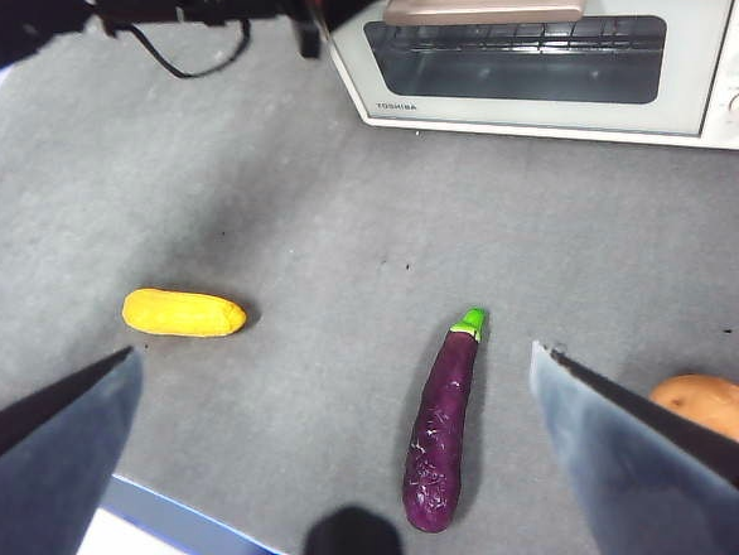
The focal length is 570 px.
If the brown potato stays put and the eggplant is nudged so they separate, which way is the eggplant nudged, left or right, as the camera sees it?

left

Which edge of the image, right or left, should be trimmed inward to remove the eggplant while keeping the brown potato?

left

